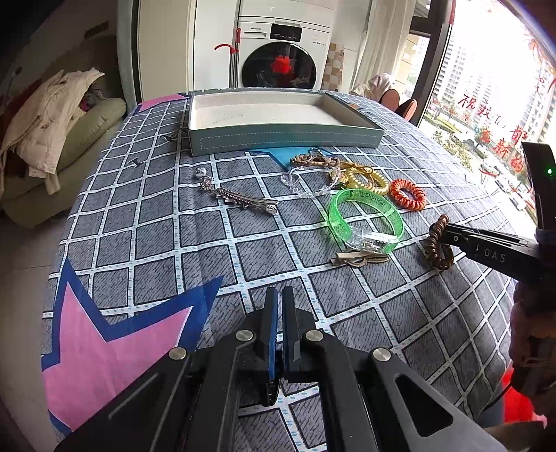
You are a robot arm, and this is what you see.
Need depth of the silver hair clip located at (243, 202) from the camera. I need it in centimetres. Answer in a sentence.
The range from the camera to the silver hair clip located at (243, 202) is 19.0 cm.

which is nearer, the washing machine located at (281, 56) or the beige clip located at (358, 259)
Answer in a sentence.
Depth-wise, of the washing machine located at (281, 56) and the beige clip located at (358, 259), the nearer is the beige clip.

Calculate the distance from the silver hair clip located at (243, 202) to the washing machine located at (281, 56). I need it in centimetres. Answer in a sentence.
As the crow flies, the silver hair clip located at (243, 202) to the washing machine located at (281, 56) is 139.3 cm.

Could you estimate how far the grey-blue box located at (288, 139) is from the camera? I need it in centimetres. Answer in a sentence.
The distance from the camera to the grey-blue box located at (288, 139) is 26.1 cm.

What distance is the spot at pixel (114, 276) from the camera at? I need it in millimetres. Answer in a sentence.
The camera sees the spot at pixel (114, 276) at a depth of 134 mm.

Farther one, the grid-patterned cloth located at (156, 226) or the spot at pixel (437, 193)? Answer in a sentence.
Measured from the camera, the farther of the grid-patterned cloth located at (156, 226) and the spot at pixel (437, 193) is the spot at pixel (437, 193).

